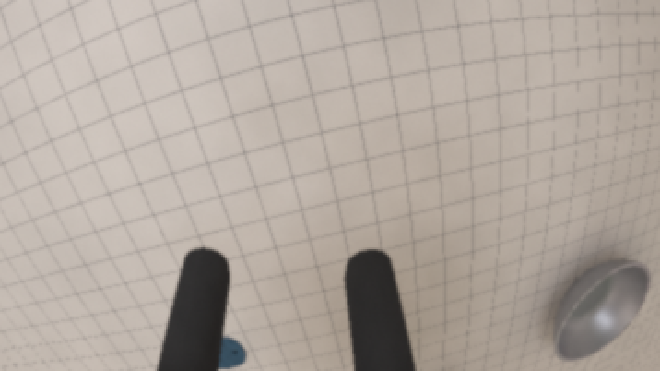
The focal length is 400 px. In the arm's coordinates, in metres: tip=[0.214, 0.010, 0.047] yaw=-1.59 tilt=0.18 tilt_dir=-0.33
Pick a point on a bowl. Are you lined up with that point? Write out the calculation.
Bowl: pixel (600, 307)
Where the gripper would land: (276, 130)
Gap right in the picture ≈ 0.249 m
Gap up in the picture ≈ -0.126 m
Picture right, in the arm's axes = (cos(yaw), sin(yaw)) = (cos(-1.59), sin(-1.59)) = (-0.019, -1.000)
Picture up, in the arm's axes = (-sin(yaw), cos(yaw)) = (1.000, -0.019)
Move = gap right × picture right + gap up × picture up = 0.249 × (-0.019, -1.000) + (-0.126) × (1.000, -0.019) = (-0.131, -0.247) m
Target = tip + move = (0.214, 0.010) + (-0.131, -0.247) = (0.083, -0.237) m
Distance to move = √((-0.131)² + (-0.247)²) = 0.280 m
Lined up (within 0.02 m)? 0.280 ≥ 0.02, so no
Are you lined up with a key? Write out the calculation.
Key: pixel (231, 353)
Where the gripper would land: (276, 130)
Gap right in the picture ≈ -0.029 m
Gap up in the picture ≈ -0.138 m
Picture right, in the arm's axes = (cos(yaw), sin(yaw)) = (cos(-1.59), sin(-1.59)) = (-0.019, -1.000)
Picture up, in the arm's axes = (-sin(yaw), cos(yaw)) = (1.000, -0.019)
Move = gap right × picture right + gap up × picture up = -0.029 × (-0.019, -1.000) + (-0.138) × (1.000, -0.019) = (-0.137, 0.032) m
Target = tip + move = (0.214, 0.010) + (-0.137, 0.032) = (0.077, 0.042) m
Distance to move = √((-0.137)² + 0.032²) = 0.141 m
Lined up (within 0.02 m)? 0.141 ≥ 0.02, so no
